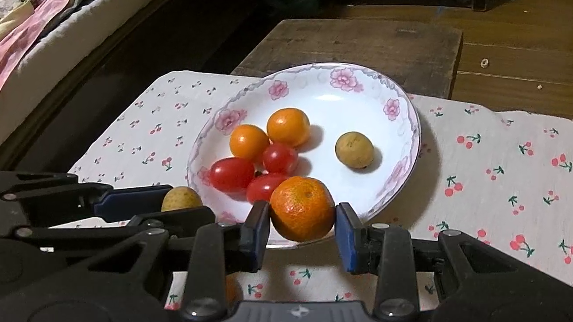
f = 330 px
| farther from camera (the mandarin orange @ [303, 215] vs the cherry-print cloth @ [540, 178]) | cherry-print cloth |
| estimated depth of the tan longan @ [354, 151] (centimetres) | 23 |
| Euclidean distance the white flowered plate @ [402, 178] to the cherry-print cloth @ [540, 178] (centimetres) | 11 |
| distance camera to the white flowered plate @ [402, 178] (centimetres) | 20 |
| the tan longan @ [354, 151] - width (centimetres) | 3 |
